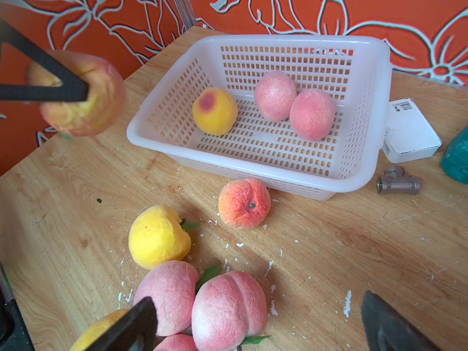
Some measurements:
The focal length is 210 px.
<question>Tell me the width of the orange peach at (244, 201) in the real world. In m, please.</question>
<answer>Something like 0.070 m.</answer>
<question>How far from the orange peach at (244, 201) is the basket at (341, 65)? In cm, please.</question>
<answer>27.6 cm</answer>
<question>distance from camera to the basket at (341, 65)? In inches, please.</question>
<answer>Somewhere near 14.2 in.</answer>
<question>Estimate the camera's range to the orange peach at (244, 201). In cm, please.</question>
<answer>I'd say 27.4 cm.</answer>
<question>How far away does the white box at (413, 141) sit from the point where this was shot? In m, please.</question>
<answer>Roughly 0.322 m.</answer>
